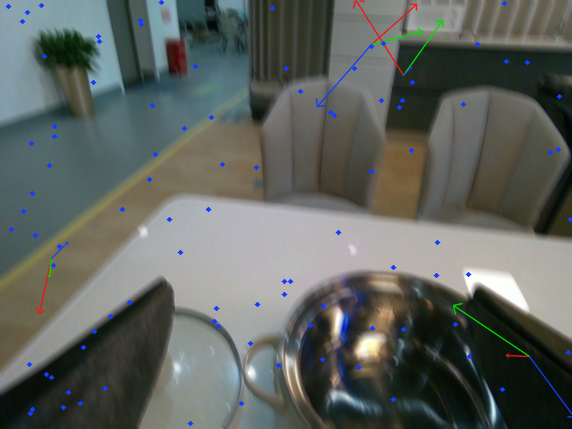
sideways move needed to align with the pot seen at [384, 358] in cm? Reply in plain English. It's 11.2 cm right.
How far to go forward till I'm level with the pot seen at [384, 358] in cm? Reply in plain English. About 21.1 cm.
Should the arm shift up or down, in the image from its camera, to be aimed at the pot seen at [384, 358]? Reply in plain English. Down, toward the pot seen at [384, 358].
